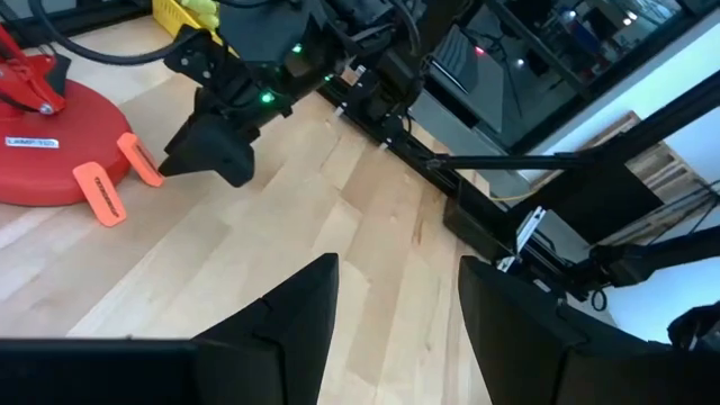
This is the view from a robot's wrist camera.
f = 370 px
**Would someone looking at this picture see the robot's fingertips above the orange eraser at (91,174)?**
no

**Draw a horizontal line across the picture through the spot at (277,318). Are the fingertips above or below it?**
above

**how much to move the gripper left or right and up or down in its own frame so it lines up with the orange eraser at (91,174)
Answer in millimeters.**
left by 253 millimeters, down by 28 millimeters

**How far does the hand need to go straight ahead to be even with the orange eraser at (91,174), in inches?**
8.4 inches

